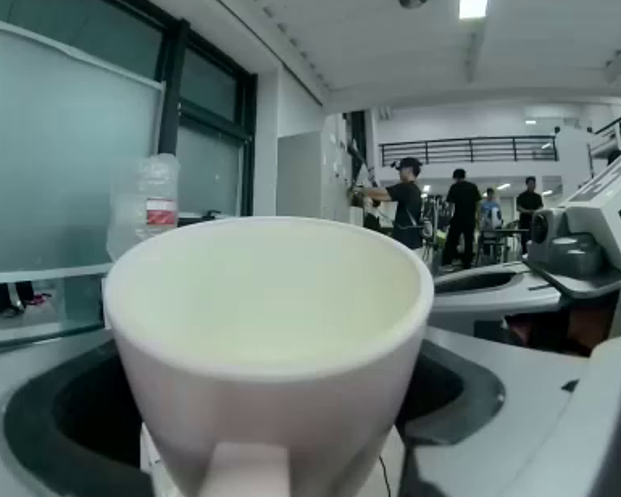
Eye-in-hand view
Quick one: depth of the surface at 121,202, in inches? It's about 26.6 inches away.
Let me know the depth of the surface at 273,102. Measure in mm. 1882 millimetres or so.
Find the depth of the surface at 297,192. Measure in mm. I'd estimate 1888 millimetres.
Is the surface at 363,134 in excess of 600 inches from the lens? no
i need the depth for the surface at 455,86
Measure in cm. About 220.7 centimetres.
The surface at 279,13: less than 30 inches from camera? no
